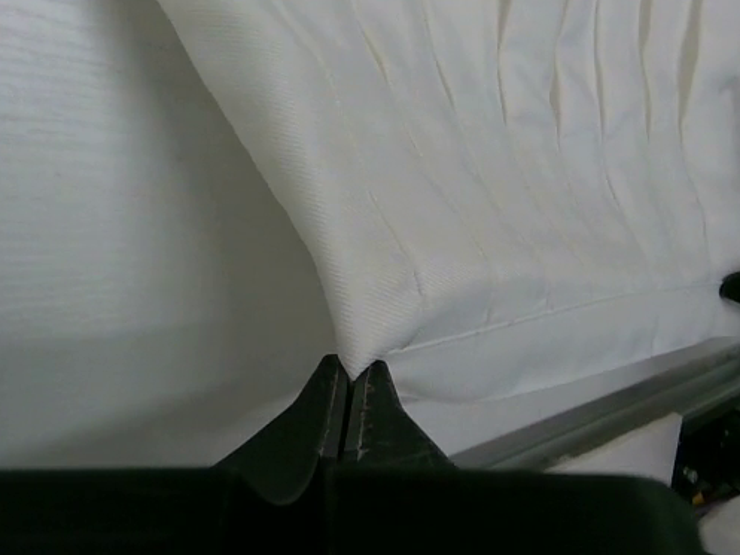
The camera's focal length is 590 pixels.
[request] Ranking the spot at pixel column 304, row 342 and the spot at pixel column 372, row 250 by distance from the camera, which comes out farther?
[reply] the spot at pixel column 304, row 342
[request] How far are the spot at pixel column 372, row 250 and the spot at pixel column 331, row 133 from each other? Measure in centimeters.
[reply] 3.6 centimetres
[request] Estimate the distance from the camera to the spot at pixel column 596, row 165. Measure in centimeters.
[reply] 28.5 centimetres
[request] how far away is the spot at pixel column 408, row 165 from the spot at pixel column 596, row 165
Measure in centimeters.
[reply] 13.2 centimetres
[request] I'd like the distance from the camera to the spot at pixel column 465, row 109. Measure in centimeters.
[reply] 22.8 centimetres
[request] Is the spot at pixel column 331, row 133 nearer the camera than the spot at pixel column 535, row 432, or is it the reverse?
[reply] the spot at pixel column 331, row 133
